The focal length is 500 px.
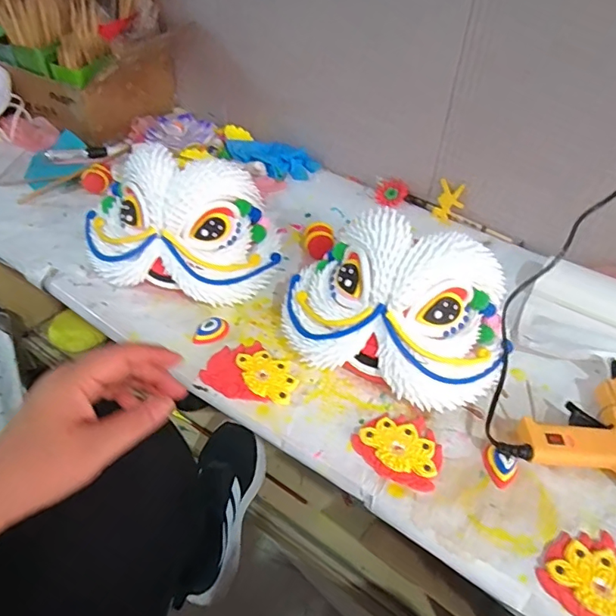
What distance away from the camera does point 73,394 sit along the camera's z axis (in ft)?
0.964

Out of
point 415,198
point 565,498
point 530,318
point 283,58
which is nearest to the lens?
point 565,498

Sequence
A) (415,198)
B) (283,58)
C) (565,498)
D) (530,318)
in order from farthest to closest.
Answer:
(283,58) → (415,198) → (530,318) → (565,498)

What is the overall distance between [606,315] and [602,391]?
5.28 inches

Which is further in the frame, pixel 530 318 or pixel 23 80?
pixel 23 80

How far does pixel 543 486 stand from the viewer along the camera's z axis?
43.8cm

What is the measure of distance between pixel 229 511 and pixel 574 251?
57.6 cm

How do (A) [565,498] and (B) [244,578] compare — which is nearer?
(A) [565,498]

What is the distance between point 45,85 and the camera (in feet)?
2.657

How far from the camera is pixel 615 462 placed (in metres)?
0.425

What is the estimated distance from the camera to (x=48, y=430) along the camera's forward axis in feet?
0.935

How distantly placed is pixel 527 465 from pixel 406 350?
0.151 meters

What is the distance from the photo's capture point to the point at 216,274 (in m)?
0.571

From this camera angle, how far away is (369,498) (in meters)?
0.429

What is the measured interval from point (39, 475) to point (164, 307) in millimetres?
316

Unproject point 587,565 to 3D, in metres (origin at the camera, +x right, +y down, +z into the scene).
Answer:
(0.211, 0.194, 0.377)

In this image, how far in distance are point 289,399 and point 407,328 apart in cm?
13.4

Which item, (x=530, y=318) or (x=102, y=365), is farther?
(x=530, y=318)

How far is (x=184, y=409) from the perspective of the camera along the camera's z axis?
2.864 feet

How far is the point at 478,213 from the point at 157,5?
608 mm

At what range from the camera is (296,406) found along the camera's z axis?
488 millimetres

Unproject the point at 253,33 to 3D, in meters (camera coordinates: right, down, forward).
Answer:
(-0.089, -0.446, 0.813)

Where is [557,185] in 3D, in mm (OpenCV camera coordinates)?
(318, -156, 639)
